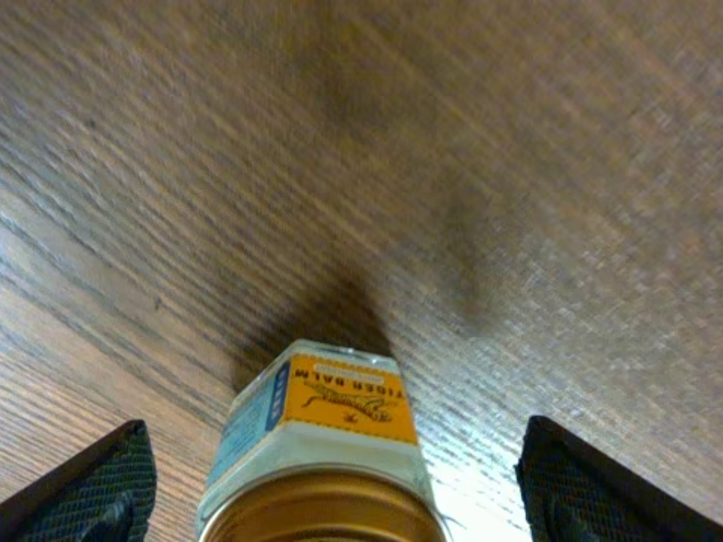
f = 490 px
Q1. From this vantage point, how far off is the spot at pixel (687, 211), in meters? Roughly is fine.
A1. Approx. 0.11 m.

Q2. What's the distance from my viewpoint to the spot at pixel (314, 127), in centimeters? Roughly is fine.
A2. Approx. 10 cm.

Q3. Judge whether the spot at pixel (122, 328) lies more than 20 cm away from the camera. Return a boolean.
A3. False

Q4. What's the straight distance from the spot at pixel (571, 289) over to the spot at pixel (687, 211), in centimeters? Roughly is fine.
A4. Approx. 3 cm.

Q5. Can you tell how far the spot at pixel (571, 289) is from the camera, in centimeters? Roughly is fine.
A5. Approx. 11 cm.

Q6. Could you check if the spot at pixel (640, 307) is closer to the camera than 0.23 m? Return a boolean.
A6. True

